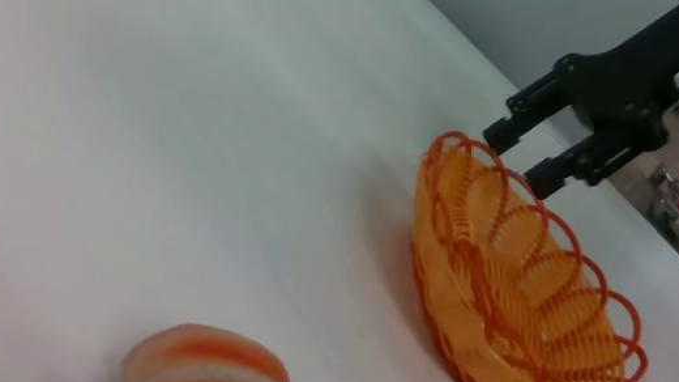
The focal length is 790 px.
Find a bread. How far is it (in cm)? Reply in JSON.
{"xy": [205, 372], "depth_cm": 22.4}
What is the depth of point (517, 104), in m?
0.473
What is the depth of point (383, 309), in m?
0.381
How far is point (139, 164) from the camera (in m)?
0.341
